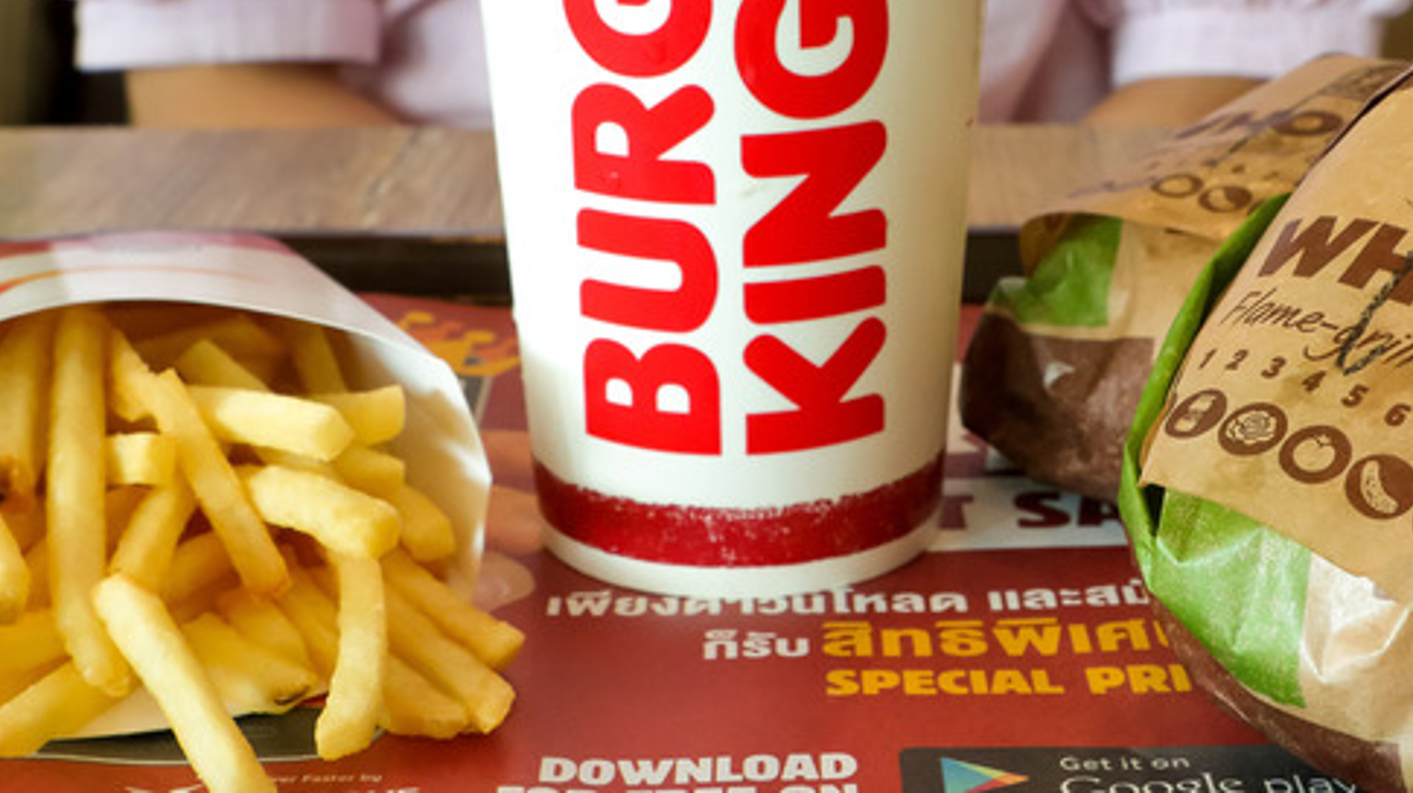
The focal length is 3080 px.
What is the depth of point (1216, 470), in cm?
51.4
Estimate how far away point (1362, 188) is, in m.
0.543
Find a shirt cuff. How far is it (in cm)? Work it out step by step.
Position in the image: (228, 30)
Opposite edges: (80, 36), (380, 27)
Apparent span = √((380 − 80)² + (36 − 27)²) = 300 px
Actual span ≈ 10.3 cm
Distance = focal length × actual span / apparent span = 3080 × 10.3 / 300 = 105.7 cm
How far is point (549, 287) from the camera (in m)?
0.603
